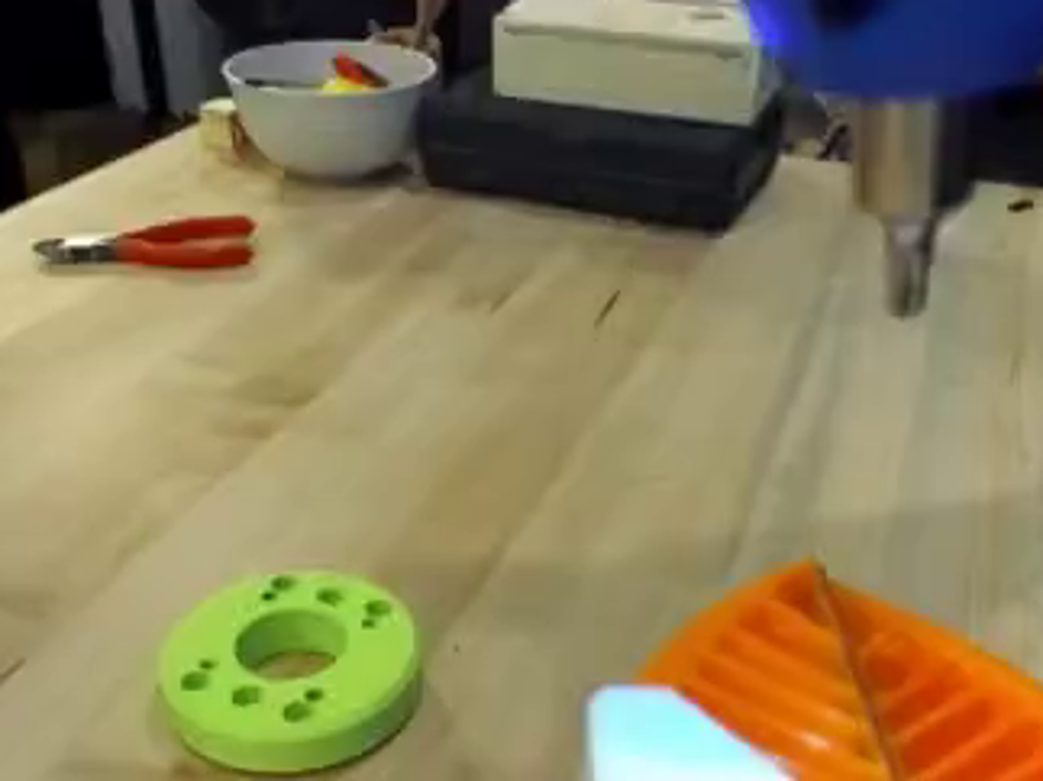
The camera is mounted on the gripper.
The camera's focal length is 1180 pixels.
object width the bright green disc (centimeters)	8
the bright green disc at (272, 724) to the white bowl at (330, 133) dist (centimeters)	55
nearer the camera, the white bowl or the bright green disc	bright green disc
